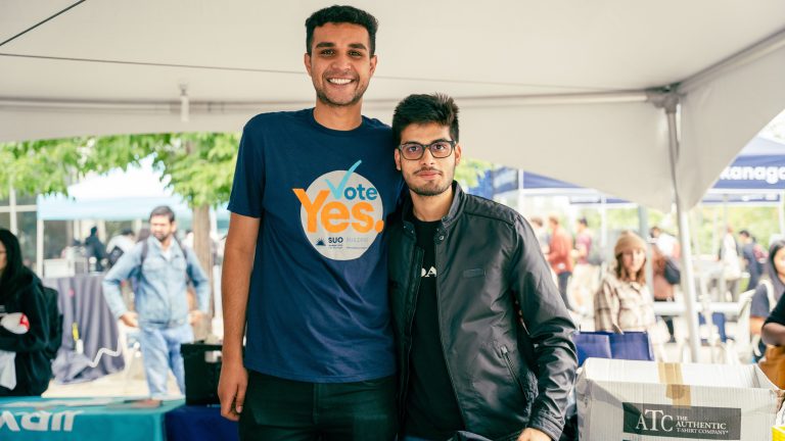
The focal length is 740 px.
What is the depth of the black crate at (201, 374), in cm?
314.3
